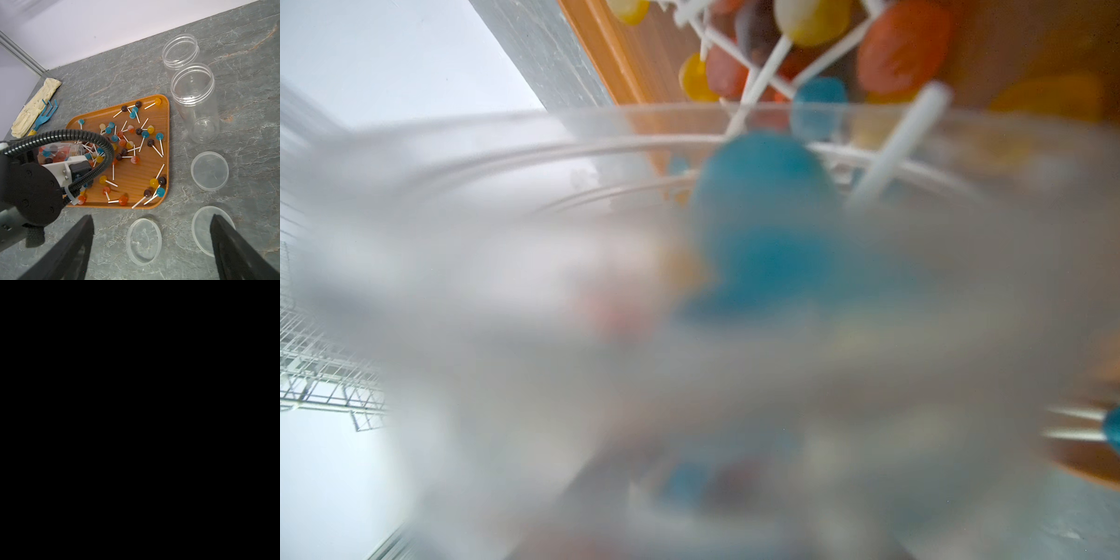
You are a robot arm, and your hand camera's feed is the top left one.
The orange tray near (136, 179), left or right of the fingertips, and how much, in centimetres? -> 2.9 centimeters to the left
How much more forward travel do the fingers need to be level with the orange tray near (136, 179), in centimetres? -> ~16.6 centimeters
